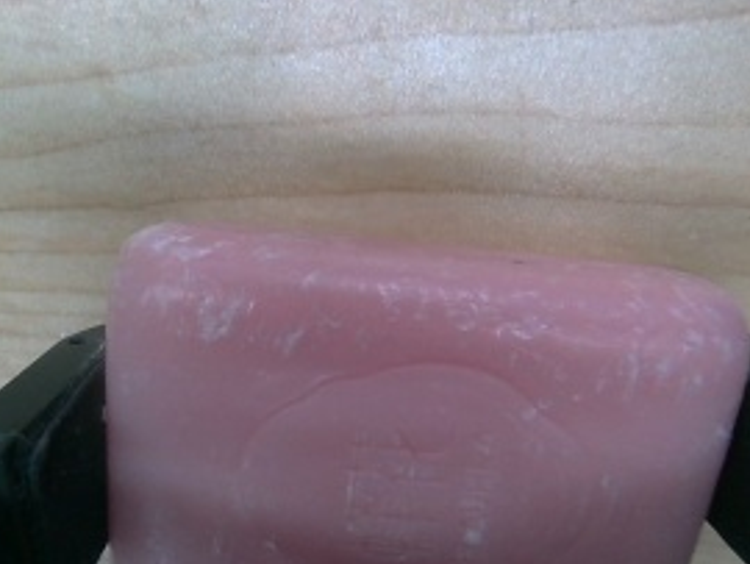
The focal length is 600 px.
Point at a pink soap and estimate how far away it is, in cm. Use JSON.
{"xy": [420, 423], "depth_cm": 6.6}
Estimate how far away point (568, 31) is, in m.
0.085
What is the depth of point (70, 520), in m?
0.069
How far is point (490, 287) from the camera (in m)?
0.065
